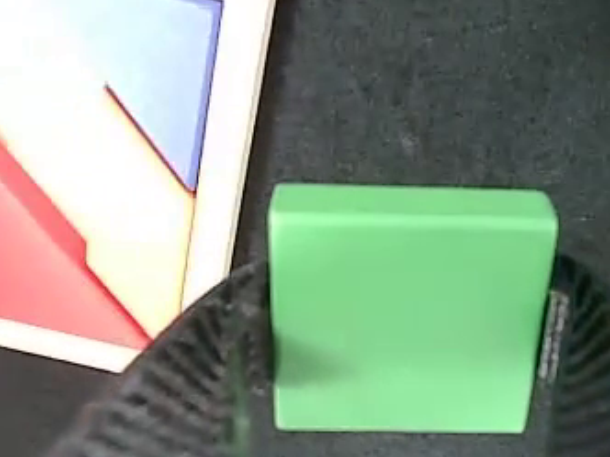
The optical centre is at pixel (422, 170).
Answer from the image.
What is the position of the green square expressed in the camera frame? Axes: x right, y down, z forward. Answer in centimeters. [-0.2, 1.6, 11.8]
